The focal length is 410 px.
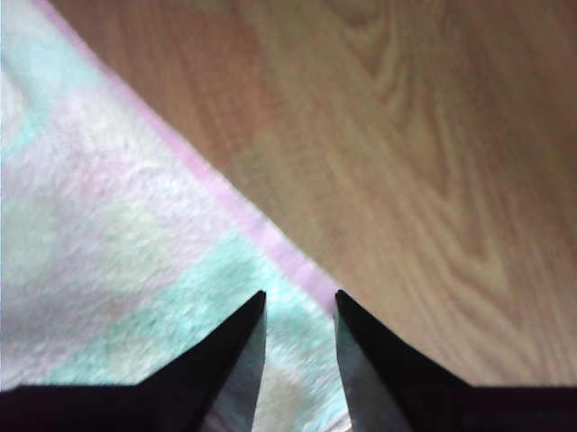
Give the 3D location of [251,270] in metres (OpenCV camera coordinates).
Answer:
(-0.019, 0.023, 0.178)

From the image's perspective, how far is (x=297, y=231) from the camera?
0.619 feet

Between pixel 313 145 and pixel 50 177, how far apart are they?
0.118m

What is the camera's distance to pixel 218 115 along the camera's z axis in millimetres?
199

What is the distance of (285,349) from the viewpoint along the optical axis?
0.568 feet

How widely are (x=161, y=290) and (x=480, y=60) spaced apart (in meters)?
0.207

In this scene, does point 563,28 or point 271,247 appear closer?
point 271,247

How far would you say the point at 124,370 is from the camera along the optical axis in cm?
15.4

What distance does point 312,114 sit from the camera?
0.675ft

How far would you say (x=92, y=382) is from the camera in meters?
0.151

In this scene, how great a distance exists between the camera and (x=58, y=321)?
0.525 feet

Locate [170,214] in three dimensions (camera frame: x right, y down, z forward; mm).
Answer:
(-55, -2, 181)

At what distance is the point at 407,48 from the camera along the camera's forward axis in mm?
224

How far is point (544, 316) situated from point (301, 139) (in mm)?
144

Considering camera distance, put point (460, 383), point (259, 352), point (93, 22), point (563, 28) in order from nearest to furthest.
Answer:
point (460, 383)
point (259, 352)
point (93, 22)
point (563, 28)

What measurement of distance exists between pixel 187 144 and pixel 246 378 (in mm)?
125

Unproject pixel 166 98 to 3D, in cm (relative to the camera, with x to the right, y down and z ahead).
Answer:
(-6.2, -5.8, 19.7)

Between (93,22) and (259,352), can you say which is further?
(93,22)

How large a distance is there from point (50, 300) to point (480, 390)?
0.163 m

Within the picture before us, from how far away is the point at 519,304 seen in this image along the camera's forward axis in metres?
0.194

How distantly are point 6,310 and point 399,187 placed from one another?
17.8 centimetres

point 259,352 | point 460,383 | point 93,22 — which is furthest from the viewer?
point 93,22

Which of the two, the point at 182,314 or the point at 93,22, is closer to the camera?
the point at 182,314
